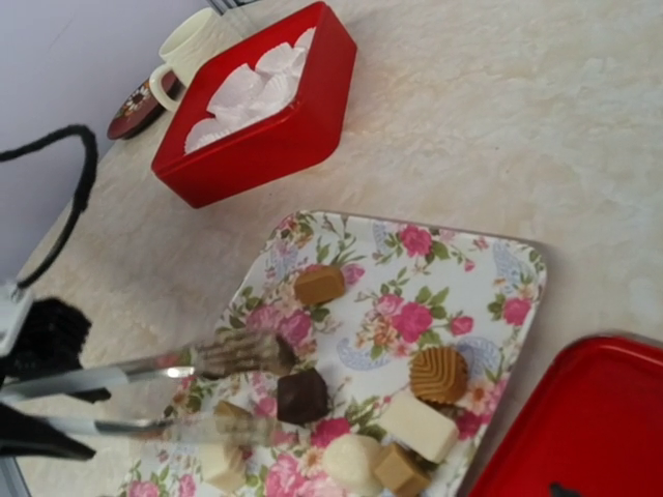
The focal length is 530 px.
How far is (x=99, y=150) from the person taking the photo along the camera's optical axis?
0.849 meters

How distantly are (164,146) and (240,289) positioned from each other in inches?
8.58

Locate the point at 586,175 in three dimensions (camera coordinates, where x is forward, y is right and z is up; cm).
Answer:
(28.7, 15.1, 4.3)

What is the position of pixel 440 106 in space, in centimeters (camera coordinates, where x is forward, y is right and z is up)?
(39.9, 8.9, 11.1)

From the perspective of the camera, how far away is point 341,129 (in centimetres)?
45.5

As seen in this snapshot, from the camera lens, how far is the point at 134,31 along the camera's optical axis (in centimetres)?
85.2

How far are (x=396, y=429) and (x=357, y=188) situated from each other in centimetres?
20.2

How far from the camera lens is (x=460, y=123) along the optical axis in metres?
0.374

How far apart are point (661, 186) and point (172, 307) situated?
379mm

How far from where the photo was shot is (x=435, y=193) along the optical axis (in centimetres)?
34.9

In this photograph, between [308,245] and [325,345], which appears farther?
[308,245]

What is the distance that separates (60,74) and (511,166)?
752 millimetres

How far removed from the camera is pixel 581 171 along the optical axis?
291 millimetres

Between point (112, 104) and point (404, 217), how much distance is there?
27.19 inches

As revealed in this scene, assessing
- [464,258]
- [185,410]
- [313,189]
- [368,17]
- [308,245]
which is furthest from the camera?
[368,17]

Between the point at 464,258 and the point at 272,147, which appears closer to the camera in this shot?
the point at 464,258

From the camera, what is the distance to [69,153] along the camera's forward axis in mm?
816

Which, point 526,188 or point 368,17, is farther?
point 368,17

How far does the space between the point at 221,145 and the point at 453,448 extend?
314 mm

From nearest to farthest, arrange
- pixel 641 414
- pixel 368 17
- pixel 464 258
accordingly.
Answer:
pixel 641 414 < pixel 464 258 < pixel 368 17

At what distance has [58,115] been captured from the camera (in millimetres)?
794

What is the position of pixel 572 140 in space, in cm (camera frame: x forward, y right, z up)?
(30.8, 15.3, 6.8)

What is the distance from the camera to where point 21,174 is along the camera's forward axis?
2.517ft
